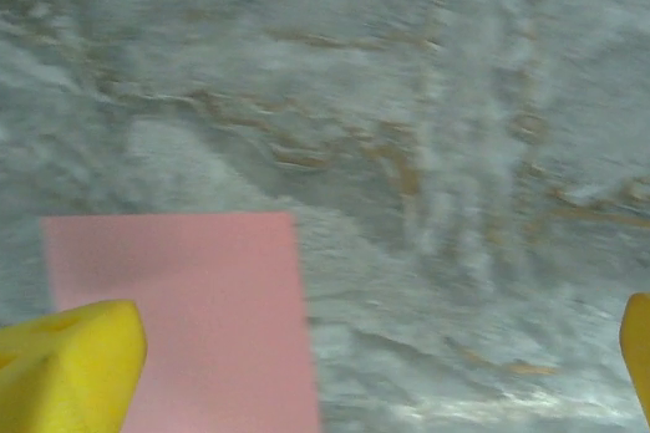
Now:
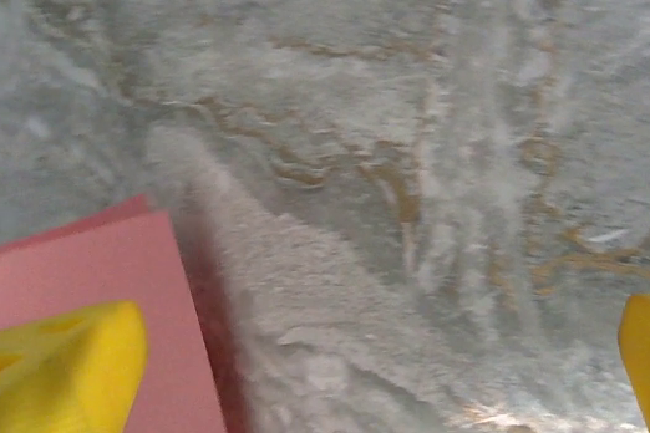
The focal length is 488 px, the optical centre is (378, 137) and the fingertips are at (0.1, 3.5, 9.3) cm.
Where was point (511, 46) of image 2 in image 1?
[500, 35]
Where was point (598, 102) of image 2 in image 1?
[576, 80]
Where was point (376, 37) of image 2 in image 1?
[375, 29]
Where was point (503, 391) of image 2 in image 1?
[501, 334]
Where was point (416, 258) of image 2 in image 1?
[417, 225]
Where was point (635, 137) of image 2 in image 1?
[607, 108]
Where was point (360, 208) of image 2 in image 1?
[362, 185]
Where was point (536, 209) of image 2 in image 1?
[525, 173]
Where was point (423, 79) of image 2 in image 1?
[422, 65]
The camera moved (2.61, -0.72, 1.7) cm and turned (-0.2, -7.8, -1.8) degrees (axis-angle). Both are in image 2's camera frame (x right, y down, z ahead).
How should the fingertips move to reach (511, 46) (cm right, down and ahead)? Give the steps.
In image 1: (500, 35)
Lens distortion: small
Without the rotation = (500, 35) rotated by (0.2, 7.8, 1.8) degrees = (577, 34)
Disparity in x = 577 − 511 = 66 px
Pixels from centre = 577 − 378 = 199 px
Depth = (focal length × move right − pixels from centre × move ahead) ÷ disparity = (488 × 2.61 − 199 × 1.7) ÷ 66 = (1273.68 − 338.3) ÷ 66 = 935.38 ÷ 66 = 14.2 cm
Right of the camera = (x − centre x) × depth ÷ focal length = (511 − 378) × 14.2 ÷ 488 = 3.9 cm
Down from the camera = (y − centre y) × depth ÷ focal length = (46 − 137) × 14.2 ÷ 488 = -2.6 cm
From the fingertips = (right, down, depth) − fingertips = (3.9, -2.6, 14.2) − (0.1, 3.5, 9.3) = (3.8, -6.1, 4.9) cm
If I closed now, would that point be between the fingertips? no
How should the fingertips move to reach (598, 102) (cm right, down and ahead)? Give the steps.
In image 1: (576, 80)
Lens distortion: small
Without the rotation = (576, 80) rotated by (0.2, 7.8, 1.8) degrees = (660, 82)
Disparity in x = 660 − 598 = 62 px
Pixels from centre = 660 − 378 = 282 px
Depth = (focal length × move right − pixels from centre × move ahead) ÷ disparity = (488 × 2.61 − 282 × 1.7) ÷ 62 = (1273.68 − 479.4) ÷ 62 = 794.28 ÷ 62 = 12.8 cm
Right of the camera = (x − centre x) × depth ÷ focal length = (598 − 378) × 12.8 ÷ 488 = 5.8 cm
Down from the camera = (y − centre y) × depth ÷ focal length = (102 − 137) × 12.8 ÷ 488 = -0.9 cm
From the fingertips = (right, down, depth) − fingertips = (5.8, -0.9, 12.8) − (0.1, 3.5, 9.3) = (5.7, -4.4, 3.5) cm
If I closed now, would that point be between the fingertips? no
